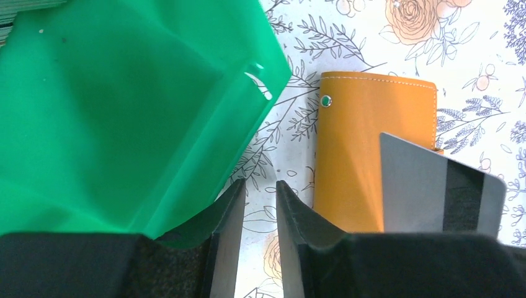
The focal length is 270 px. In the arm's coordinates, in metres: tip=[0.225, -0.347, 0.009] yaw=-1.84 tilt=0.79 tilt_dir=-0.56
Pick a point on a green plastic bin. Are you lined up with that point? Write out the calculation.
Green plastic bin: at (136, 107)
Spot straight below the gripper: (258, 183)
Offset right in the picture: about -0.062 m
Offset up in the picture: about 0.043 m
Picture right, in the arm's axes = (cos(yaw), sin(yaw)) = (cos(-1.84), sin(-1.84)) = (-0.266, -0.964)
Picture up, in the arm's axes = (-sin(yaw), cos(yaw)) = (0.964, -0.266)
Move = offset right * picture right + offset up * picture up = -0.062 * (-0.266, -0.964) + 0.043 * (0.964, -0.266) = (0.058, 0.048) m
Goal = tip + move = (0.225, -0.347) + (0.058, 0.048) = (0.283, -0.299) m
Distance to move = sqrt(0.058^2 + 0.048^2) = 0.075 m
Lined up (within 0.02 m)? 0.075 >= 0.02, so no
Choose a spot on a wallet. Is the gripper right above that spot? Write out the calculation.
Wallet: at (373, 103)
Spot straight below the gripper: (258, 183)
Offset right in the picture: about 0.061 m
Offset up in the picture: about 0.046 m
Picture right, in the arm's axes = (cos(yaw), sin(yaw)) = (cos(-1.84), sin(-1.84)) = (-0.266, -0.964)
Picture up, in the arm's axes = (-sin(yaw), cos(yaw)) = (0.964, -0.266)
Move = offset right * picture right + offset up * picture up = 0.061 * (-0.266, -0.964) + 0.046 * (0.964, -0.266) = (0.028, -0.071) m
Goal = tip + move = (0.225, -0.347) + (0.028, -0.071) = (0.253, -0.418) m
Distance to move = sqrt(0.028^2 + (-0.071)^2) = 0.076 m
Lined up (within 0.02 m)? 0.076 >= 0.02, so no
